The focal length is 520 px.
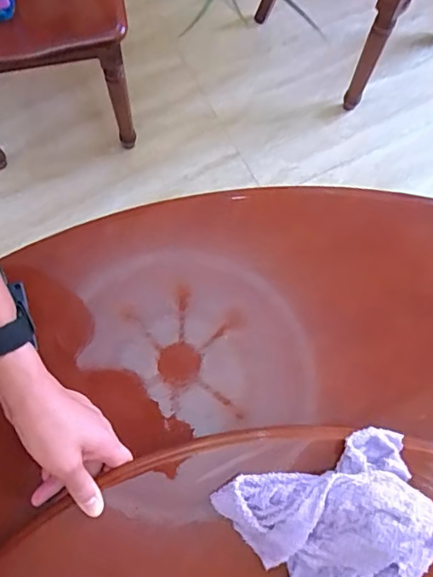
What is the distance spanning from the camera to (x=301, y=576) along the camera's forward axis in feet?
1.42

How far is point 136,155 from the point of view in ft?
4.78

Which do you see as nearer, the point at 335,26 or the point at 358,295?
the point at 358,295

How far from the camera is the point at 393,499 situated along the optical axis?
0.42m

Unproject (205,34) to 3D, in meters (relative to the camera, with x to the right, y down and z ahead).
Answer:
(-0.038, -0.758, 1.570)

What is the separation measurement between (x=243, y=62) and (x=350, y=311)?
3.810 ft

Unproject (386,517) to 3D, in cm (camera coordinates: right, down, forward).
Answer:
(13.0, 17.7, 41.4)

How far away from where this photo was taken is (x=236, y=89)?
149.6cm

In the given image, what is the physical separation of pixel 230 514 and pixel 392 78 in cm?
147.3

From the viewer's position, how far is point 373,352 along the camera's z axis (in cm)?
61.2

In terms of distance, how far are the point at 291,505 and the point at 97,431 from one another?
0.570ft

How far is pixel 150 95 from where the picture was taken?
5.031ft

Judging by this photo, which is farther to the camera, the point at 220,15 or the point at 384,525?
the point at 220,15

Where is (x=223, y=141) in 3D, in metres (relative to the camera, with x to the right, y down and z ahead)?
(0.014, -0.401, 1.438)

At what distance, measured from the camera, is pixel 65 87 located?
144.5cm

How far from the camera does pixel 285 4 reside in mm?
1569

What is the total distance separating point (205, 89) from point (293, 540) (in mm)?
1323

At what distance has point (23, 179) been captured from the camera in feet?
4.70

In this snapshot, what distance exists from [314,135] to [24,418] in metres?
1.25

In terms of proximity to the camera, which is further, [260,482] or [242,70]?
[242,70]

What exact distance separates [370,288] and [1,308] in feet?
1.26

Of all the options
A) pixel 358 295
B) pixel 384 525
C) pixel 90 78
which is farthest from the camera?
pixel 90 78

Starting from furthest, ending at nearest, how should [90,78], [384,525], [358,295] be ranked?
[90,78]
[358,295]
[384,525]
